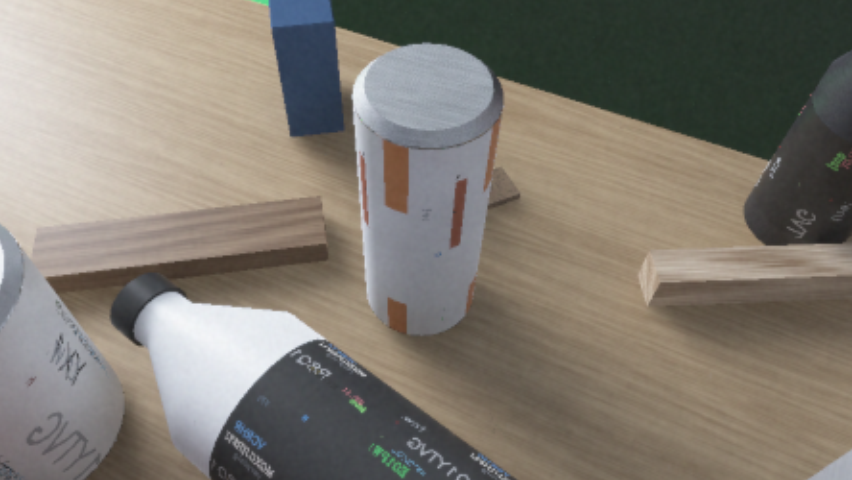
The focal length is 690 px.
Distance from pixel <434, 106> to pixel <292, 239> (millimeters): 141 mm
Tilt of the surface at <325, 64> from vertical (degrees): 0°
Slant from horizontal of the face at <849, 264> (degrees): 0°
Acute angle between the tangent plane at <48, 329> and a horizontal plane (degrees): 90°
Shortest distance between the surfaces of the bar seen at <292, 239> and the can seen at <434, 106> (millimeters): 25 mm
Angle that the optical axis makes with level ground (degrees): 53°
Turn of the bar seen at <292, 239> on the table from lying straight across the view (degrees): 10°
